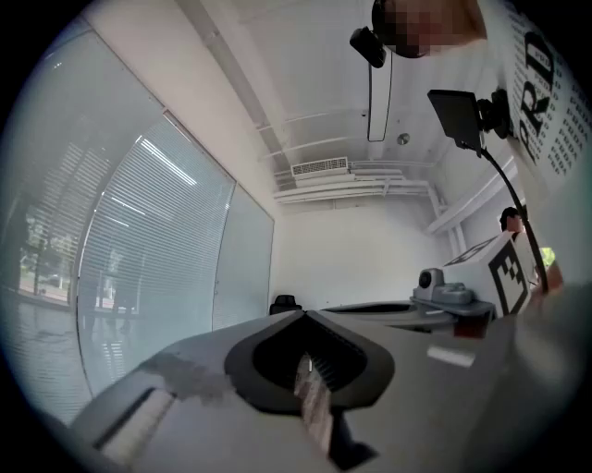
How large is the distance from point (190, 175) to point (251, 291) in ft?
5.07

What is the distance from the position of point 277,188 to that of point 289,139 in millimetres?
1018

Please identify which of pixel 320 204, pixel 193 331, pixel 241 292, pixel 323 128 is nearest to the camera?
pixel 193 331

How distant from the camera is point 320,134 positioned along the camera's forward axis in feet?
6.92

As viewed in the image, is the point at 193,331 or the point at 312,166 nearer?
the point at 193,331

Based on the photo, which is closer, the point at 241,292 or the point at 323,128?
the point at 241,292

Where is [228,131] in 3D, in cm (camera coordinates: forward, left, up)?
(144.9, 90.0, 137.1)

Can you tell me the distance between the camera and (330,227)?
2.62 m

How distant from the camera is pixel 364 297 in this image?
2.02 meters

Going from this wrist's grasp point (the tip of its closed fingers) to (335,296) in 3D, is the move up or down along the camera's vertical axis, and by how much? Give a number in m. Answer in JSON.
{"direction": "down", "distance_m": 0.923}

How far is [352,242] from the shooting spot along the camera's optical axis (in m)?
2.41

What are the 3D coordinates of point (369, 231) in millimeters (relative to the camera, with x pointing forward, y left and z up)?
(2396, -1323, 101)

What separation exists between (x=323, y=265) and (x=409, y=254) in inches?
60.98

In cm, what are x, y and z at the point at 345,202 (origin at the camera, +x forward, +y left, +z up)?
(274.3, -98.7, 70.4)

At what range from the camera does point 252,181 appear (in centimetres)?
201.7

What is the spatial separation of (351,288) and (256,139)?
3023 millimetres

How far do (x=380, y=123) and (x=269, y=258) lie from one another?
2506 millimetres

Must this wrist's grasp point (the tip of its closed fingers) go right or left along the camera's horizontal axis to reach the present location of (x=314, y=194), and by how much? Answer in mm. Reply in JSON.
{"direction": "right", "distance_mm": 300}

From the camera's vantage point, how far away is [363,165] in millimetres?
2264

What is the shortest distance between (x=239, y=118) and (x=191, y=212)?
1653 mm

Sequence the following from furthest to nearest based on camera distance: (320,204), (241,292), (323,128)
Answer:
(320,204), (323,128), (241,292)

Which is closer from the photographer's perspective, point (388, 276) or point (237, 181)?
point (237, 181)

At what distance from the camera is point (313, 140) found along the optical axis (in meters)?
2.24

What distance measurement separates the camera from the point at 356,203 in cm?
267.1

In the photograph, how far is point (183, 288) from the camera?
0.92m

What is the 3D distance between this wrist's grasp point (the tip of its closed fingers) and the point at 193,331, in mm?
1435

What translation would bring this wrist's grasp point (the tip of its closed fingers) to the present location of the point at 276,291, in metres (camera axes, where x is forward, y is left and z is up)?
(2.299, 0.392, -0.935)
